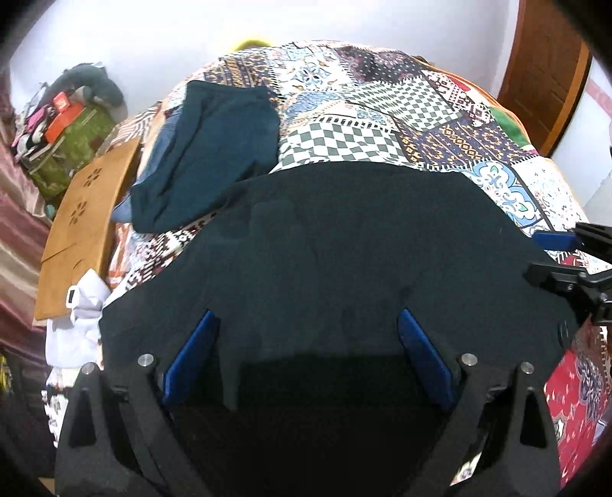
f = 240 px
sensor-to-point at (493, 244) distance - 14.4 cm
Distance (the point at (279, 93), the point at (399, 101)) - 28.1 cm
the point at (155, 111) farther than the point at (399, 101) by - 20.0 cm
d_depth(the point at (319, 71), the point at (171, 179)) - 18.1 cm
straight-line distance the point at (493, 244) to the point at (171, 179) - 40.6 cm
